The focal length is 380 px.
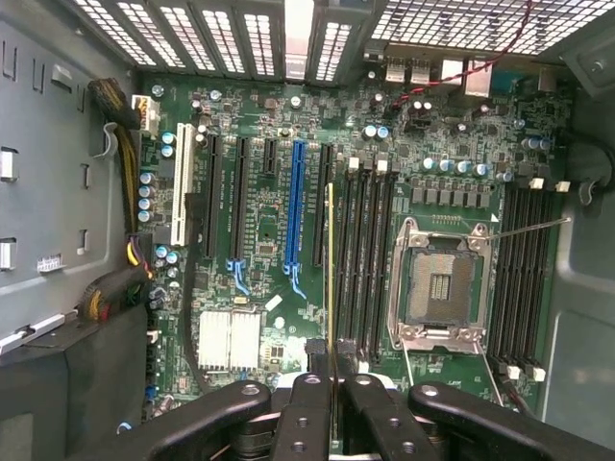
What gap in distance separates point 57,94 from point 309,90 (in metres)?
0.16

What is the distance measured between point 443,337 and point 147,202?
24.1 centimetres

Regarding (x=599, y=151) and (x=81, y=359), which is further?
(x=599, y=151)

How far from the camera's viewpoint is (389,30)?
0.23 metres

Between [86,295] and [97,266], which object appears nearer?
[86,295]

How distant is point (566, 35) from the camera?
8.32 inches

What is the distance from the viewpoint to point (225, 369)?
284 mm

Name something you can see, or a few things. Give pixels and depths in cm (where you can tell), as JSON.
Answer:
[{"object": "processor socket", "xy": [442, 288], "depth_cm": 29.0}, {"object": "motherboard", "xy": [260, 221], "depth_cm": 28.2}, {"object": "ram", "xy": [332, 270]}]

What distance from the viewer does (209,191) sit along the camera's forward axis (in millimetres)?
271

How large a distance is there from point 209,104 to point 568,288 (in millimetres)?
301

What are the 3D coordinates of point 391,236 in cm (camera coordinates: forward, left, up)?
(28.7, -6.4, -0.1)

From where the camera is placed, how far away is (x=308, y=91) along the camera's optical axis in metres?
0.28

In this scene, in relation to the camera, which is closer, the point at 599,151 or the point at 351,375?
the point at 351,375

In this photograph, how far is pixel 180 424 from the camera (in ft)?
0.28

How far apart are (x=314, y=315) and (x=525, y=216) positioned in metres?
0.18

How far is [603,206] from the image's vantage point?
0.26m

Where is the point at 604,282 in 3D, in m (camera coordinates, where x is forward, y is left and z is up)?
(0.252, -0.201, -0.032)

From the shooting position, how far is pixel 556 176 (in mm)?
289
